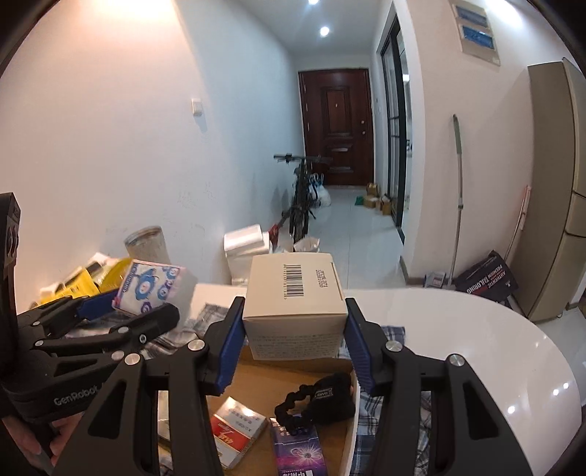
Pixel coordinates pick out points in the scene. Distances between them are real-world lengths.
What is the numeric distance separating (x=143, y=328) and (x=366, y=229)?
243.2 centimetres

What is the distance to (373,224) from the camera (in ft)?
8.05

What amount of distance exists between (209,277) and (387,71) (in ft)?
9.37

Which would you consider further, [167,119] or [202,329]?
[167,119]

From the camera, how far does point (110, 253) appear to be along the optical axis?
0.63m

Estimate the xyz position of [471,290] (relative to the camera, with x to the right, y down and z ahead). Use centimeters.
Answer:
(116.8, 30.0, 109.4)

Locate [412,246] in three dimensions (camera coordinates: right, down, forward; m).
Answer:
(0.821, 0.010, 1.374)

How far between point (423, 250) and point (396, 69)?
178.4 cm

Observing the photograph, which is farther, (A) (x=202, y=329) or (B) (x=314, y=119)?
(B) (x=314, y=119)

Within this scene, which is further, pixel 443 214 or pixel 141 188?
pixel 443 214

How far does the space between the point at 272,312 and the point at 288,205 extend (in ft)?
9.38

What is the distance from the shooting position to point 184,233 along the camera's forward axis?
3.477 ft

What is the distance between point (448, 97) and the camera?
0.83 m

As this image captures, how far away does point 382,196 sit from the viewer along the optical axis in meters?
2.80

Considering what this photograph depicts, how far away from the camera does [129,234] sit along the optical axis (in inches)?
28.17

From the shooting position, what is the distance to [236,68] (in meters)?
1.31

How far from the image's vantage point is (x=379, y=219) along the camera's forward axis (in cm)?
254.2
